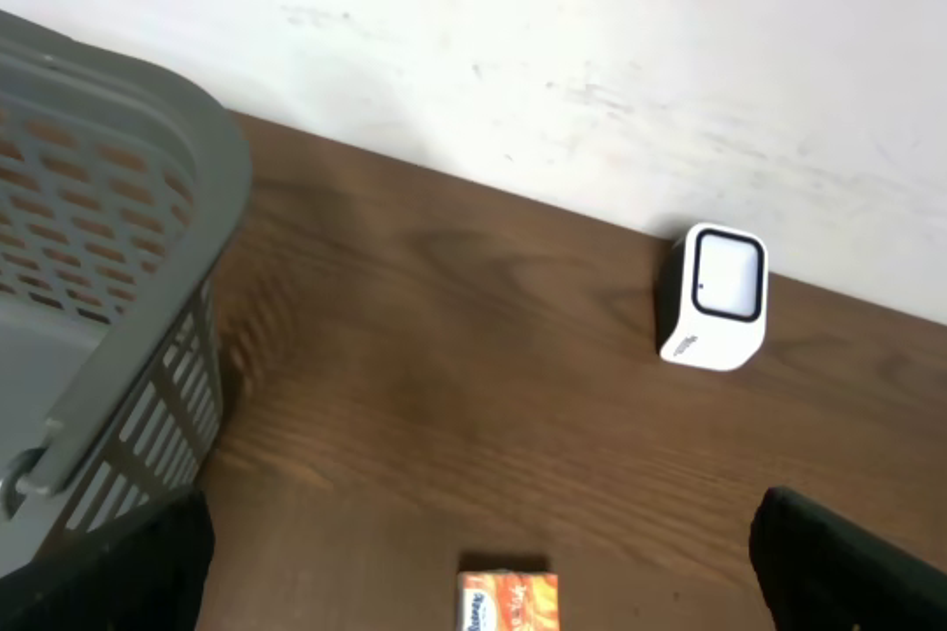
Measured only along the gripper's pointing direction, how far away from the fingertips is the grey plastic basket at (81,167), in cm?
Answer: 24.3cm or so.
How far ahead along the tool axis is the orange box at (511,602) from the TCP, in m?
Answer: 0.203m in the pointing direction.
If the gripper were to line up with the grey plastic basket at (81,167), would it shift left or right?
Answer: Left, I think.
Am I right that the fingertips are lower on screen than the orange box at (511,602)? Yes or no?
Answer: No.
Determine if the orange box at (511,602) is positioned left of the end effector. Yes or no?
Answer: No.
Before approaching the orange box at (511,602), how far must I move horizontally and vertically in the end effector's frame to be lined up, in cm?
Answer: You'd move 2.4cm to the right and 28.9cm down.
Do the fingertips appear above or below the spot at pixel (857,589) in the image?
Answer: The fingertips appear above the spot at pixel (857,589) in the image.
